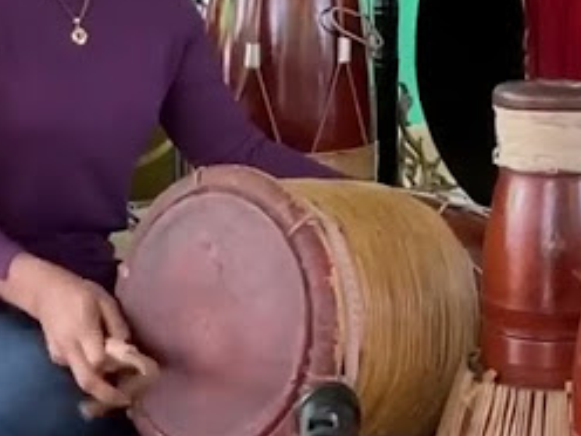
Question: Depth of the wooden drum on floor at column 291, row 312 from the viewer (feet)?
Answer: 7.1 ft

